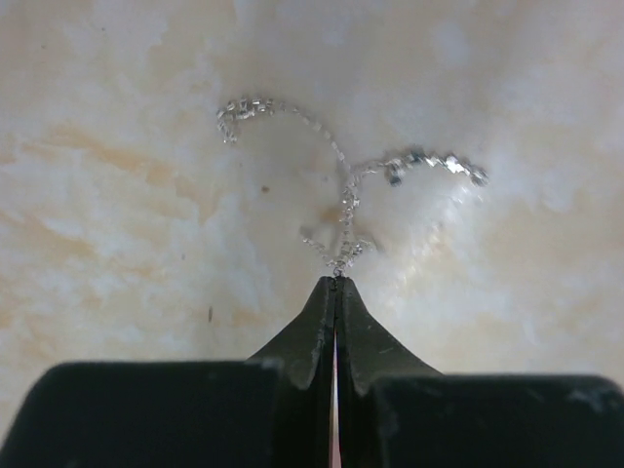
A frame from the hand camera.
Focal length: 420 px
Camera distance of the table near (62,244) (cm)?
Approx. 20.2 cm.
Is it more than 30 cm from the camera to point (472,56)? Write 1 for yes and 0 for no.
0
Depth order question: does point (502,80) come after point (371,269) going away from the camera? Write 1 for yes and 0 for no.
0
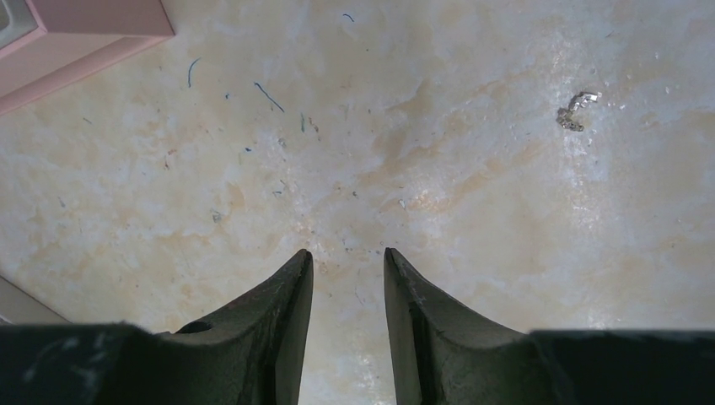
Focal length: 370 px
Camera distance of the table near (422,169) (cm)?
Approx. 21.3 cm.
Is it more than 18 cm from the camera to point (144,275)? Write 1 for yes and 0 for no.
1
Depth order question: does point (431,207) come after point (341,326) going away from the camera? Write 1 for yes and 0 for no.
0
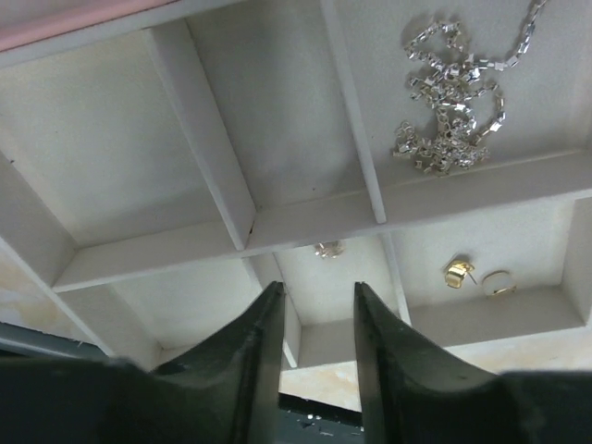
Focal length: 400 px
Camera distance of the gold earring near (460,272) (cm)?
Approx. 18.4 cm.
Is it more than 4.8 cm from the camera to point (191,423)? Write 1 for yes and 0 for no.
0
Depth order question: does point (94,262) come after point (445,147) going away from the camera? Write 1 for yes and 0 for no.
1
